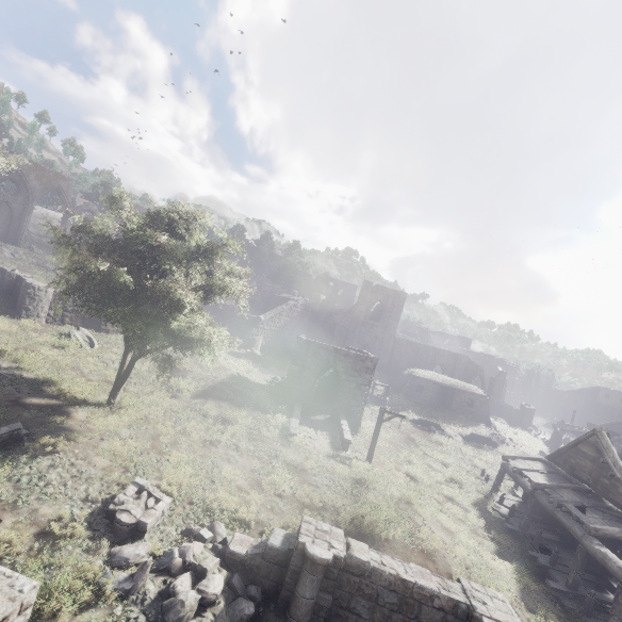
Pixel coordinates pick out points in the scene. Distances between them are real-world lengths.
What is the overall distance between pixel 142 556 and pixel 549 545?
18.0m

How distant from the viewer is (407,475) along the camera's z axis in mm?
20900

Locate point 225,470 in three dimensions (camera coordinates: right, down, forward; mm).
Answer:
(-3620, 6785, 14391)

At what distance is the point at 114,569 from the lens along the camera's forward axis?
8.26 meters

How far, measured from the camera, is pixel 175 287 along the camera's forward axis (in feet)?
42.3

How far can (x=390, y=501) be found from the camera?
15.5 m

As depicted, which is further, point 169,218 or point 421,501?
point 421,501

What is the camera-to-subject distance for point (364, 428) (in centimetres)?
2668

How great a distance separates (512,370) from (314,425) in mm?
63249

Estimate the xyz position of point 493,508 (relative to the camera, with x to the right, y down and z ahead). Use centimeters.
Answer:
(1097, 1190, 2029)

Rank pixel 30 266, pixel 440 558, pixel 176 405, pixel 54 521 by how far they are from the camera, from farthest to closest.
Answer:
pixel 30 266
pixel 176 405
pixel 440 558
pixel 54 521

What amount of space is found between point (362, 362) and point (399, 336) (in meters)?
49.0

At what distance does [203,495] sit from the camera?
40.6 ft

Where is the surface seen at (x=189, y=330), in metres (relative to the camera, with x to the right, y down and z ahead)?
(-4.40, 0.75, 12.34)

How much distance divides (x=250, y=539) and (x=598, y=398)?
266 feet

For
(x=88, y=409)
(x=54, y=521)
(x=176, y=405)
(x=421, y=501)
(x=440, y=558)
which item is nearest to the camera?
(x=54, y=521)

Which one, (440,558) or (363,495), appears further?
(363,495)

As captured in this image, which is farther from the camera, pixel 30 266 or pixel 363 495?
pixel 30 266

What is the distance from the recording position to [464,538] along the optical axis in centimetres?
1505

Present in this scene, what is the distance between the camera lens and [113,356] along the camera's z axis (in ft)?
70.0

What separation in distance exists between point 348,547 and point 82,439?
1021cm

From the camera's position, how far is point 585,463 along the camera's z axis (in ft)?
60.8

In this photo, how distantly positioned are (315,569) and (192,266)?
1277 centimetres
